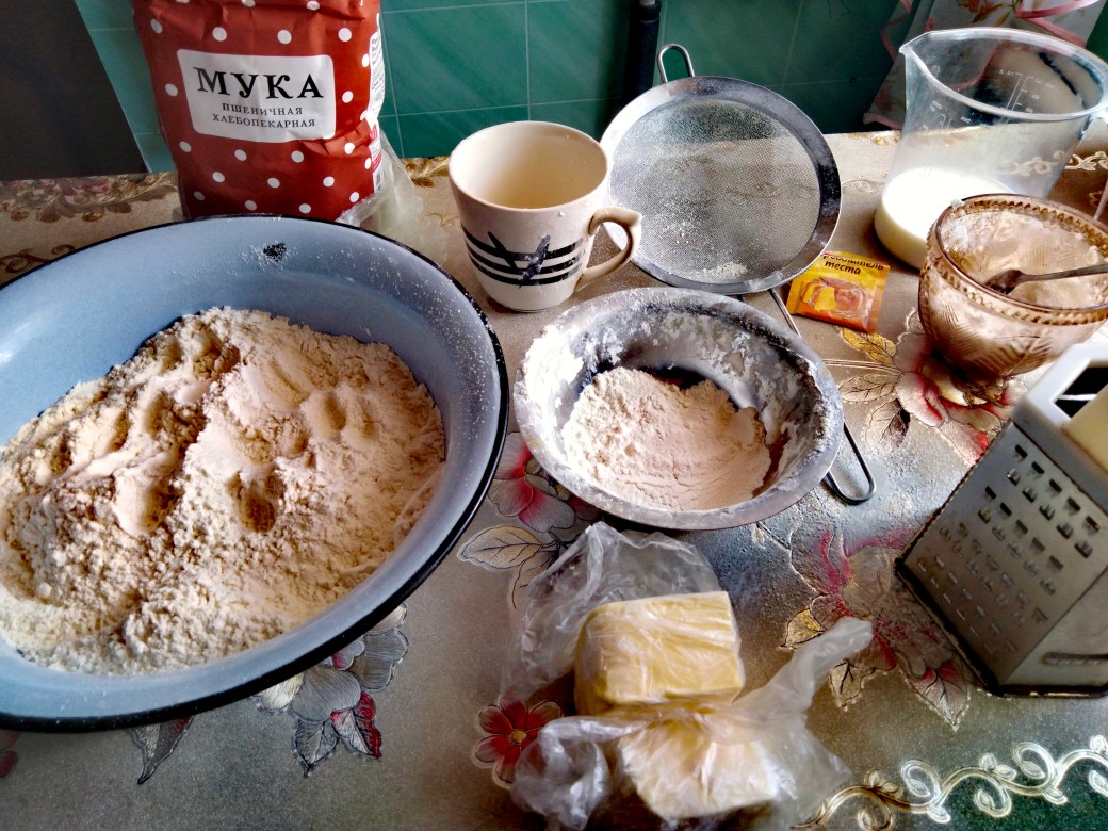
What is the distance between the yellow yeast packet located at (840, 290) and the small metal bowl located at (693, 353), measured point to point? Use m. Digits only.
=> 0.137
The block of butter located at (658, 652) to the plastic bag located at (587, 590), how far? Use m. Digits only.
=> 0.058
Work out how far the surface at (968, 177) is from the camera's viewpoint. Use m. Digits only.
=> 0.666
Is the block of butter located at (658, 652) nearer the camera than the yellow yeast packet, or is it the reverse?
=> block of butter
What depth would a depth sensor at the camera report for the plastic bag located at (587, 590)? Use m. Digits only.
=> 0.460
